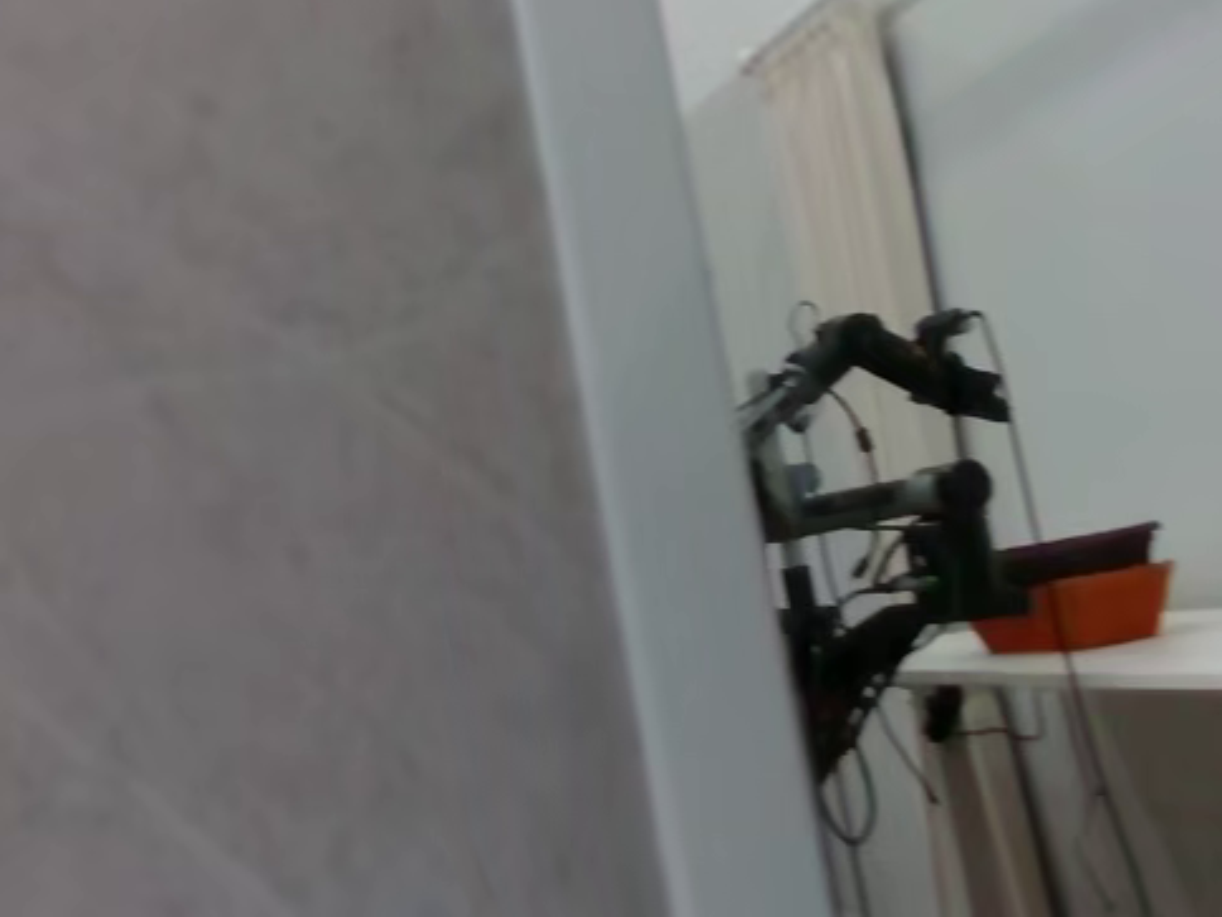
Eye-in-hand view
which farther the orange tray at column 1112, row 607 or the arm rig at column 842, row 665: The orange tray
